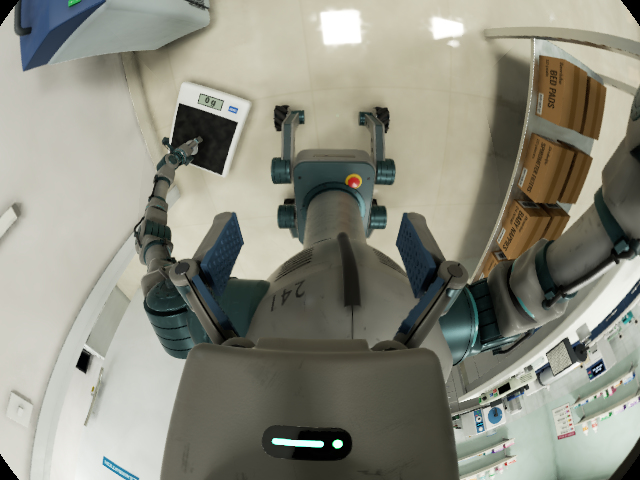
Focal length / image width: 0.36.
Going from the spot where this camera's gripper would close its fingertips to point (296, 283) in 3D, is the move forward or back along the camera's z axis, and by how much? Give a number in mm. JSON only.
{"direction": "forward", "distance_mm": 94}

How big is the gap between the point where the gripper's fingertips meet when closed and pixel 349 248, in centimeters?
12.4

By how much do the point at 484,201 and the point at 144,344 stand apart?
2.581 meters

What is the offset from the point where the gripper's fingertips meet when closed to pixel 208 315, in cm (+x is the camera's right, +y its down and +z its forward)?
(-4.1, 3.5, -6.0)

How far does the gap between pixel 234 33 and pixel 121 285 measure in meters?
2.450

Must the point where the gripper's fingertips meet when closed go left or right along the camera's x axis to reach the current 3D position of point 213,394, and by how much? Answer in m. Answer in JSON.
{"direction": "left", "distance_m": 0.025}

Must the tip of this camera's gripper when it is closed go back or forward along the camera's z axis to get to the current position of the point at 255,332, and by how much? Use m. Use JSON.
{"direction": "forward", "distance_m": 0.081}

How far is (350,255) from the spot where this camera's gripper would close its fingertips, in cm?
10.6

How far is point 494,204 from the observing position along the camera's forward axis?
1109 millimetres

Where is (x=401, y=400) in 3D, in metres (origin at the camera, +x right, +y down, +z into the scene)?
(0.019, 0.037, 0.042)

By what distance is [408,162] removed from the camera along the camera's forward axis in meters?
0.993

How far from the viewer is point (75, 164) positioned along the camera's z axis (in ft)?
1.462

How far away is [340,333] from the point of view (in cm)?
19.1

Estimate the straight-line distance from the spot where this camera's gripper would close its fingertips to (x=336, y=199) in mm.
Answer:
481

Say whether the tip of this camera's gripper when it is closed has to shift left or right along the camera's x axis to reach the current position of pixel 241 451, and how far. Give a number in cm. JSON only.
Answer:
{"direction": "left", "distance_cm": 1.6}

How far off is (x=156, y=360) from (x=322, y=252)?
5.884 ft

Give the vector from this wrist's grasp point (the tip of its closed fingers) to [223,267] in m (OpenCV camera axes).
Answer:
(-0.050, 0.022, -0.022)

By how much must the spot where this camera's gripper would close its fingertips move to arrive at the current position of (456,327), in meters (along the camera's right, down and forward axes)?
(0.156, 0.107, 0.083)

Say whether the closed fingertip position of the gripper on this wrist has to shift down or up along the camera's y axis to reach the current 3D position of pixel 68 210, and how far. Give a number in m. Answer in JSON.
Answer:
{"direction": "up", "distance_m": 0.090}

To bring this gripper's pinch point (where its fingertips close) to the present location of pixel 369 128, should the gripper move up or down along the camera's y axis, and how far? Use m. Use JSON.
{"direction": "up", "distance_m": 0.376}
